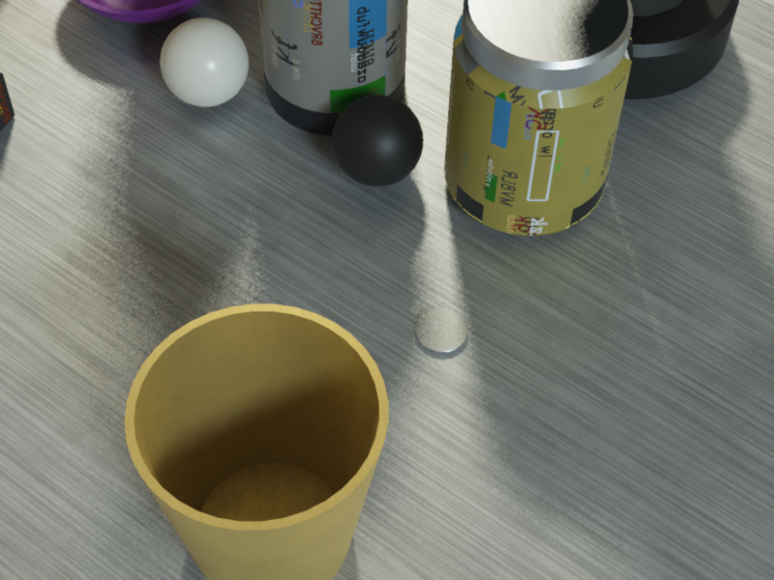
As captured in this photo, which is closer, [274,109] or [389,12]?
[389,12]

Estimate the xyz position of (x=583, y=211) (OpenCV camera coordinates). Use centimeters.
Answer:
(8.4, -3.4, 60.0)

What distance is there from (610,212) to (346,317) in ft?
0.419

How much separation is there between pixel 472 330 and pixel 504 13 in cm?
12.9

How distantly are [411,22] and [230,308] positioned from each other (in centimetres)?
25.6

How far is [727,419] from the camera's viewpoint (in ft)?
1.819

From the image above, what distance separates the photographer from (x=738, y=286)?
593mm

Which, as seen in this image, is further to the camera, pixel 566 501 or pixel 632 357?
pixel 632 357

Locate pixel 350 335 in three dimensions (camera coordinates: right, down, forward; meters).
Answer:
(-0.012, 0.015, 0.471)

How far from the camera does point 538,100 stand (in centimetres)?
53.6

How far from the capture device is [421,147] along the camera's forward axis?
605mm

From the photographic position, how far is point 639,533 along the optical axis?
525 mm

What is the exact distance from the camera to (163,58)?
628 mm

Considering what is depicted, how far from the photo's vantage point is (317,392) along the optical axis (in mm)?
499

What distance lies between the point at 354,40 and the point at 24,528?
23.9 centimetres

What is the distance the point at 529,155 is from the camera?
1.831 feet

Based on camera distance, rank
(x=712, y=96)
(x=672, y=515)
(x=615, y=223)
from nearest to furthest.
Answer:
(x=672, y=515), (x=615, y=223), (x=712, y=96)
